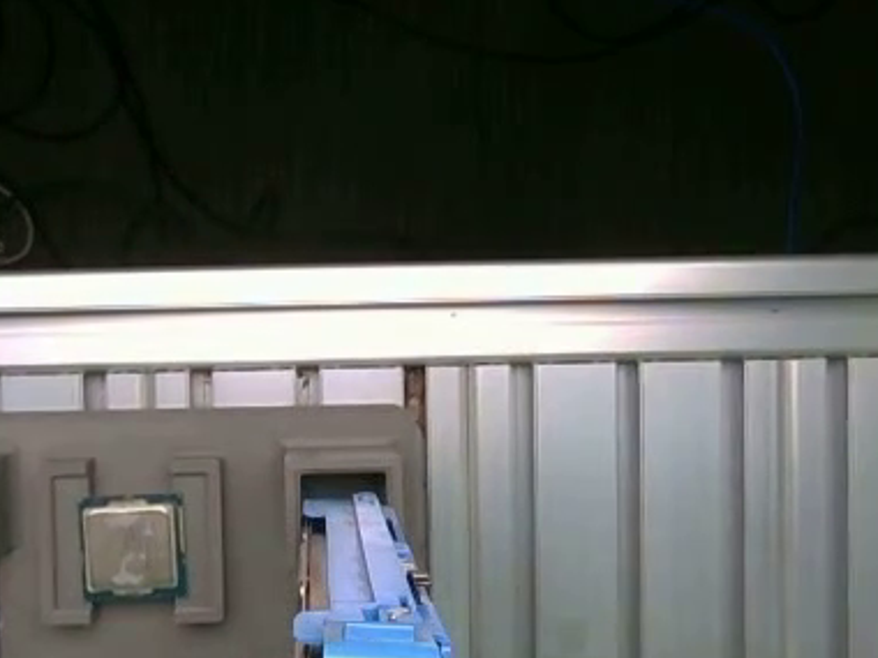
<question>Would it be wrong to deny that the processor chip near x=132, y=548 is to the left of the disk near x=373, y=652, from the camera's perspective?
A) no
B) yes</question>
<answer>B)</answer>
<question>Suppose the disk near x=373, y=652 and the processor chip near x=132, y=548 swapped spots. In the image, which side of the processor chip near x=132, y=548 would the disk near x=373, y=652 then be on: left or right?
A) left
B) right</question>
<answer>A)</answer>
